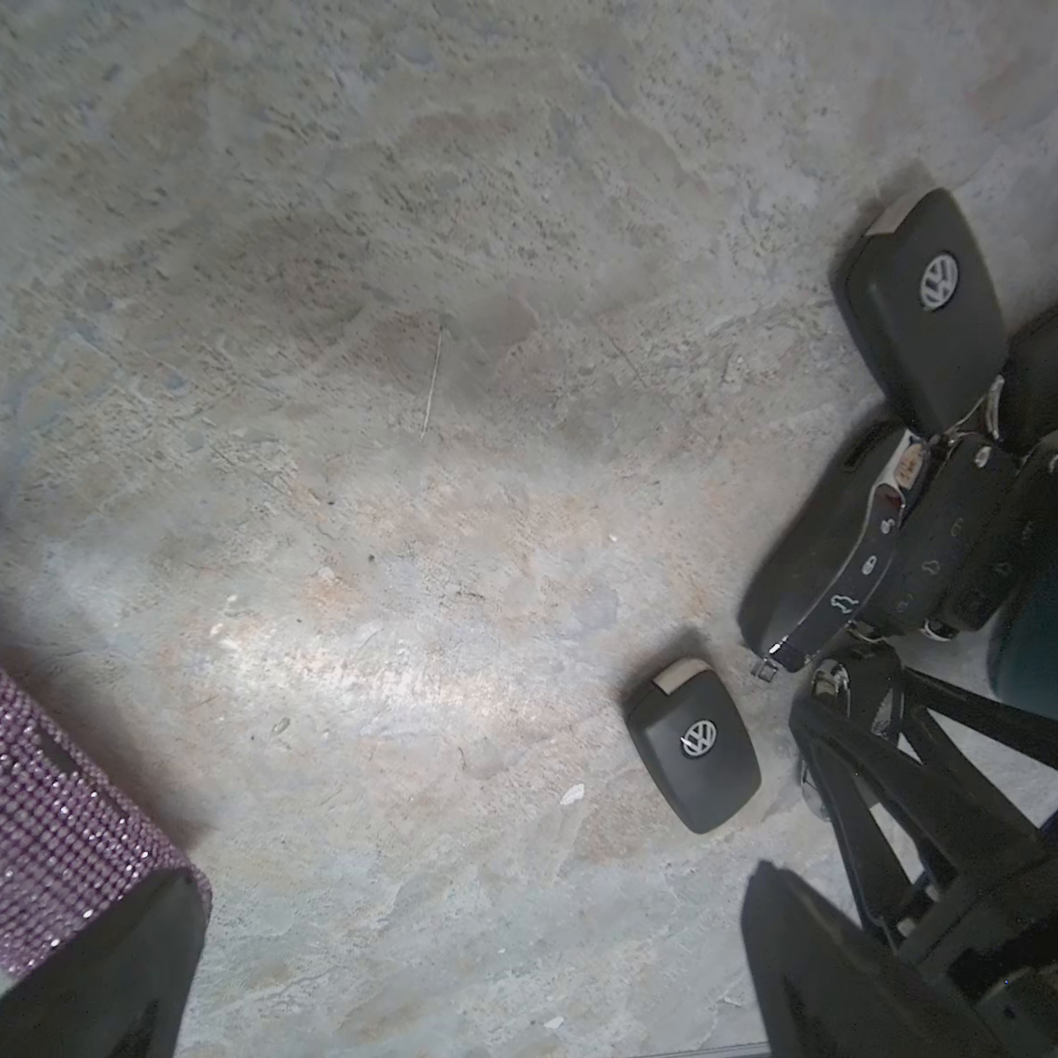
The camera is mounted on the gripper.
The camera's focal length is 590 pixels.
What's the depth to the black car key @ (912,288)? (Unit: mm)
About 154 mm.
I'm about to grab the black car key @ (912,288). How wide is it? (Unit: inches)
About 1.5 in.
